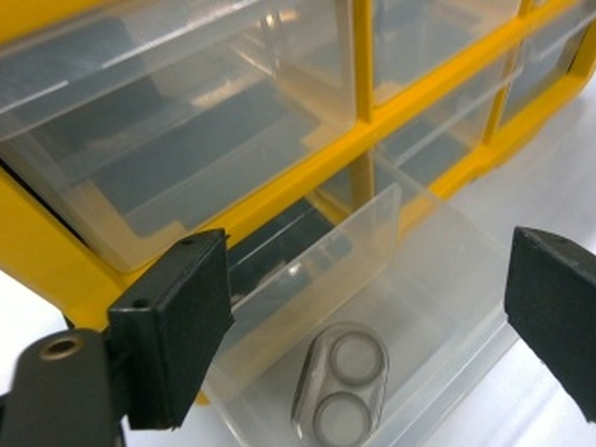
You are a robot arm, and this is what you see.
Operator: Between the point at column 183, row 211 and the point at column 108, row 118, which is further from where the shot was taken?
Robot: point at column 183, row 211
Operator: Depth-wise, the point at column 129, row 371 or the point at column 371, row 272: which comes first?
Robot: point at column 129, row 371
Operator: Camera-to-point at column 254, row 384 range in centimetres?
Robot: 23.3
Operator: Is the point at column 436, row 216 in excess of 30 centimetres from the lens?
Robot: No.
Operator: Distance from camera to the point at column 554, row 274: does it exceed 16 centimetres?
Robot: No.
